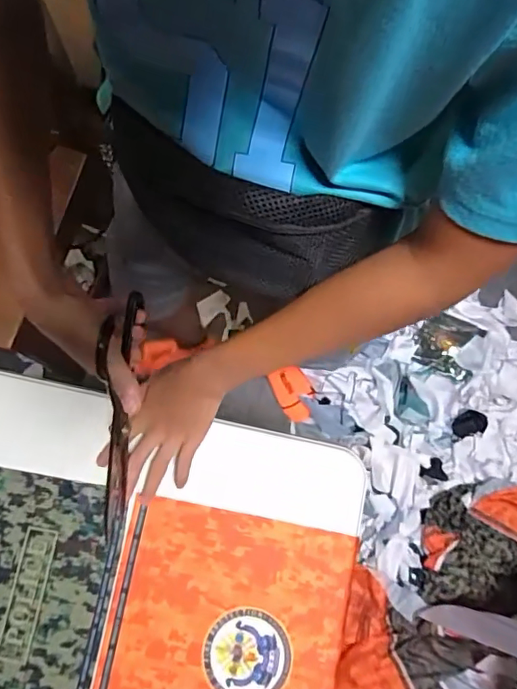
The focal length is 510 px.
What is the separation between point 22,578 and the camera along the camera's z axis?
0.541m

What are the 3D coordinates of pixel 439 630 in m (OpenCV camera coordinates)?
(0.392, 0.618, 1.110)

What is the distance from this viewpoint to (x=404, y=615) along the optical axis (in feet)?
3.797

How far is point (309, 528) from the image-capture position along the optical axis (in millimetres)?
550

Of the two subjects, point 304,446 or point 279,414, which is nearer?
point 304,446

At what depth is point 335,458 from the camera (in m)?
0.571

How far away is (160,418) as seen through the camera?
525 millimetres

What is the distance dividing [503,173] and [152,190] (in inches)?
11.39

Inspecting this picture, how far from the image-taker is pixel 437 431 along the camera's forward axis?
4.093 ft

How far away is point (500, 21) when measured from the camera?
202 mm

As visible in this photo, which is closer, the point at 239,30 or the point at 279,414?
the point at 239,30

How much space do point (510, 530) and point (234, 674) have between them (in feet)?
2.932

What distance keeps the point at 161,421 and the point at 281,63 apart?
13.89 inches

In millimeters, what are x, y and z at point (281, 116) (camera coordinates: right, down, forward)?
(15, -154, 348)

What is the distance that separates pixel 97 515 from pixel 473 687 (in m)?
0.991

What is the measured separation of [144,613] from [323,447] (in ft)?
0.838

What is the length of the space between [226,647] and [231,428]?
22.2 cm

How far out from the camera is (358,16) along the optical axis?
8.78 inches

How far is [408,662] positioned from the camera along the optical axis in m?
1.108

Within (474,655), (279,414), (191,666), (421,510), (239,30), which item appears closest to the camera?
(239,30)

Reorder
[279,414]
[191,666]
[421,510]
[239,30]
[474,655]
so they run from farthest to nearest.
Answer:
[279,414]
[421,510]
[474,655]
[191,666]
[239,30]

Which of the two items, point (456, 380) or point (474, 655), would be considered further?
point (456, 380)

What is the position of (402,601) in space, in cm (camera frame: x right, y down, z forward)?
(32.8, 58.6, 117.2)
